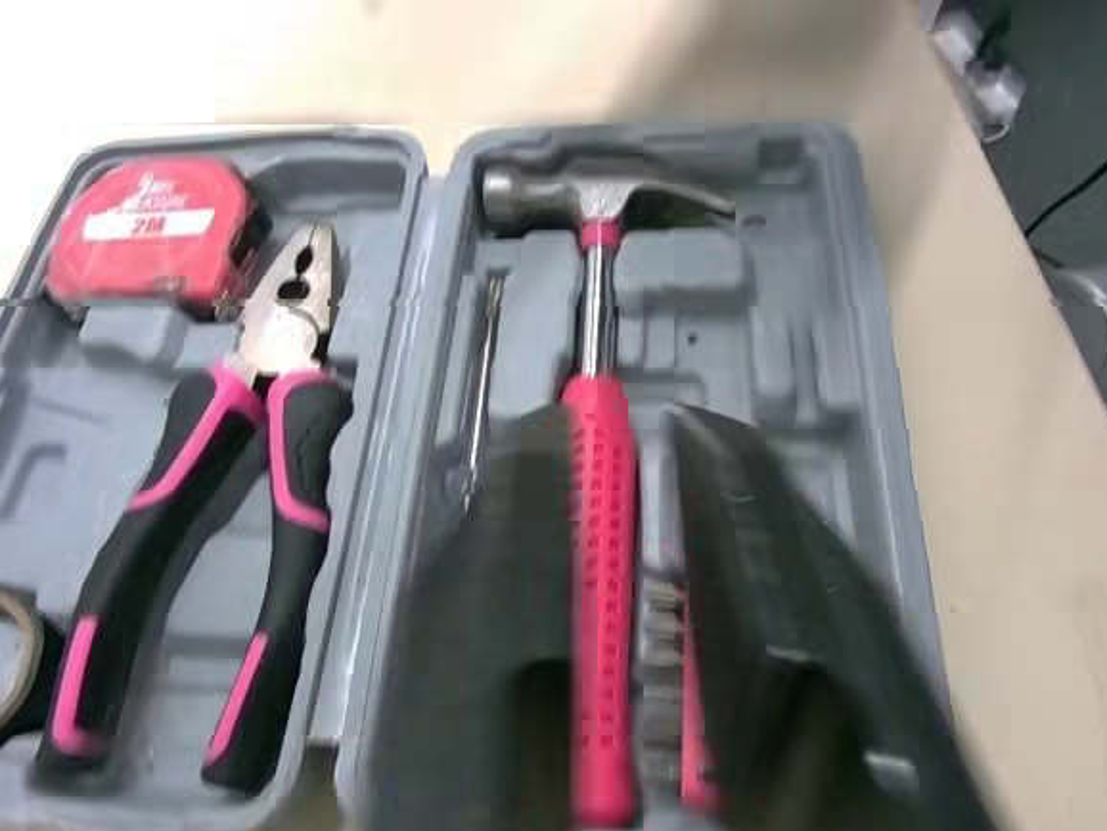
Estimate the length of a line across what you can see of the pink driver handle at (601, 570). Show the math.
Physical size ≈ 9.6 cm
Opposite edges: (598, 378), (607, 828)
Apparent size = √((607 − 598)² + (828 − 378)²) = 450 px
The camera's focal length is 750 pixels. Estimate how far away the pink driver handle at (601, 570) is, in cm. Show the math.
Depth = focal length × physical size / apparent size = 750 × 9.6 / 450 = 16.0 cm
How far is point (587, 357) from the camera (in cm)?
18.7
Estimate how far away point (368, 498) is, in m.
0.174
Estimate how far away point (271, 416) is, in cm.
18.8
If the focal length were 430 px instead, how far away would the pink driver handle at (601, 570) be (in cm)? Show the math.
Depth = focal length × physical size / apparent size = 430 × 9.6 / 450 = 9.2 cm
